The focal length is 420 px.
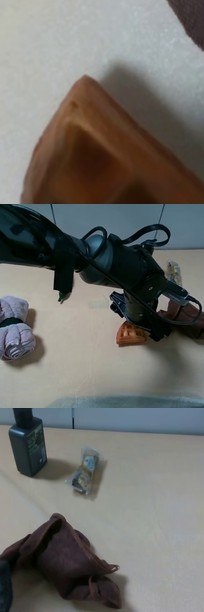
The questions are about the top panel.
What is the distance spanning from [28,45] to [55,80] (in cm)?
1.5

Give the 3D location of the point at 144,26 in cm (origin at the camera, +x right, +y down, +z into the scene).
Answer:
(1.5, -2.6, 14.5)

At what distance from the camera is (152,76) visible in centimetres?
14.7

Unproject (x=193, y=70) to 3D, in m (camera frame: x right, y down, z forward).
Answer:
(0.032, -0.011, 0.146)

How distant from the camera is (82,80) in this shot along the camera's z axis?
0.454ft

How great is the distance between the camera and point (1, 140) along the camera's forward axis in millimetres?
153

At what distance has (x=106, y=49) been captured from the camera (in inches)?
5.77

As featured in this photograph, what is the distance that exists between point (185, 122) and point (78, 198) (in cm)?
5.2

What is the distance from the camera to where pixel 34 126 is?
15.1 cm

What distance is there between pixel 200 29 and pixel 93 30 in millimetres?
37

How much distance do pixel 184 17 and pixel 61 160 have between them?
59 millimetres

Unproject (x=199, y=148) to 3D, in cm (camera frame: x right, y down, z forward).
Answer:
(3.5, 1.7, 15.0)

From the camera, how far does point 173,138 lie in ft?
0.491

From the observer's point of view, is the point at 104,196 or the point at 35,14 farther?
the point at 35,14

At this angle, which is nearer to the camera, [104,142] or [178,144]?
[104,142]

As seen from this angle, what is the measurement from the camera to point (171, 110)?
0.486 feet

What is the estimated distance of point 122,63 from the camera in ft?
0.482

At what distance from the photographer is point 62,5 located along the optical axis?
145 mm

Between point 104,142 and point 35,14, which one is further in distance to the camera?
point 35,14

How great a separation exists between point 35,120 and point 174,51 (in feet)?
0.180
